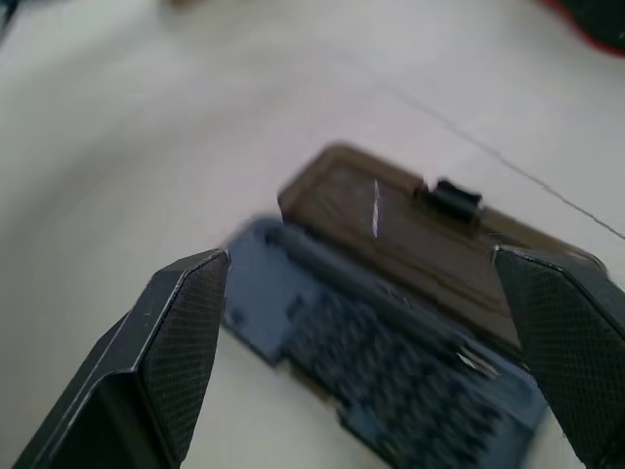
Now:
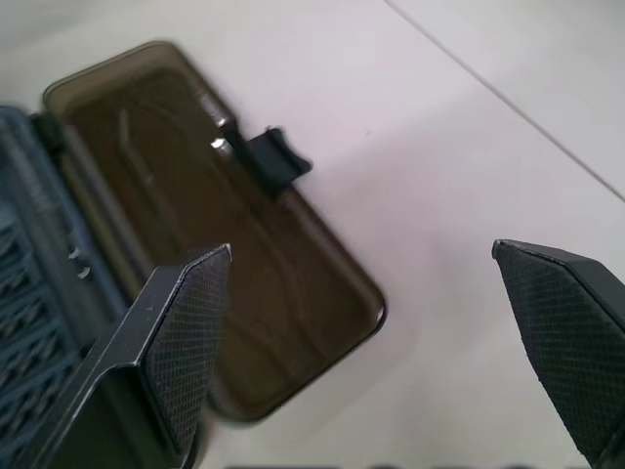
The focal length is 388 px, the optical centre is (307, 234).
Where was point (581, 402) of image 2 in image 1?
on the gripper
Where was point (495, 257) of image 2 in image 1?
on the gripper
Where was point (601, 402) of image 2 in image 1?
on the gripper
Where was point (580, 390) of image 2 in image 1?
on the gripper
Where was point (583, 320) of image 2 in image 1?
on the gripper
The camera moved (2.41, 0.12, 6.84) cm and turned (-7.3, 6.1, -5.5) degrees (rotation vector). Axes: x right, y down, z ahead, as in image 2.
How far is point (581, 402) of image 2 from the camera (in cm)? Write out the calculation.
Same point in image 1: it moves with the camera, so can't triangulate
Depth ≈ 6.9 cm
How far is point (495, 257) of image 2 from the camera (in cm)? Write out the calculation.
Same point in image 1: it moves with the camera, so can't triangulate
Depth ≈ 10.1 cm
